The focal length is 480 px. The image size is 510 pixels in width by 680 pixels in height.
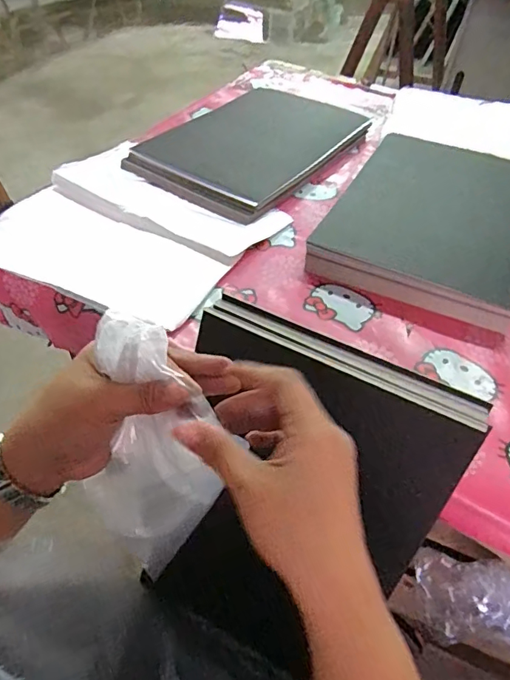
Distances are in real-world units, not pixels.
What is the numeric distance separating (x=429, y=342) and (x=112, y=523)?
0.387 meters

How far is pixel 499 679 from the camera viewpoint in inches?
36.00

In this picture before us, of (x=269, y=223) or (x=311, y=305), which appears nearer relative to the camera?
(x=311, y=305)

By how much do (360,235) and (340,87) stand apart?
66.9cm

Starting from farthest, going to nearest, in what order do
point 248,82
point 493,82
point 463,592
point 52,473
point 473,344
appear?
1. point 493,82
2. point 248,82
3. point 463,592
4. point 473,344
5. point 52,473

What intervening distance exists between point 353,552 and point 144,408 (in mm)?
150

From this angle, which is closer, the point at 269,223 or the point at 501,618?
the point at 269,223

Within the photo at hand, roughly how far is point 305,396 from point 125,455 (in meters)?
0.135

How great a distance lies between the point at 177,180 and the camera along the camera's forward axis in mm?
740

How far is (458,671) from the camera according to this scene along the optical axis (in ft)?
3.053

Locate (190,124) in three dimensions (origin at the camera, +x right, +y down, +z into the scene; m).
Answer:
(-0.117, -0.385, 0.874)

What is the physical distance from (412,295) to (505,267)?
0.125 m

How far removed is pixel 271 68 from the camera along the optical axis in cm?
113.2

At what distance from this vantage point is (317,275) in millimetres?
621

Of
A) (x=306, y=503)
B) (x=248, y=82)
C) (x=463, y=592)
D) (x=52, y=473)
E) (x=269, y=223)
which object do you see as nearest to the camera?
(x=306, y=503)

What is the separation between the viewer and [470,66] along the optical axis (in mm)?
1828

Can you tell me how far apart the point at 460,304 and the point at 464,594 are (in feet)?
1.785

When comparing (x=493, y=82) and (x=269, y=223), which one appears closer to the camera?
(x=269, y=223)

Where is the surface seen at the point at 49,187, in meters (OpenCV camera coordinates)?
(-0.307, -0.225, 0.714)

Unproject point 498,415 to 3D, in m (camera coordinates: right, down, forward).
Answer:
(0.242, 0.076, 0.488)

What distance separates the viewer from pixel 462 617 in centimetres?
81.1

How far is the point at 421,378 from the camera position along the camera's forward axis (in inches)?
16.16

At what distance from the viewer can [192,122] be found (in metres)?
0.881
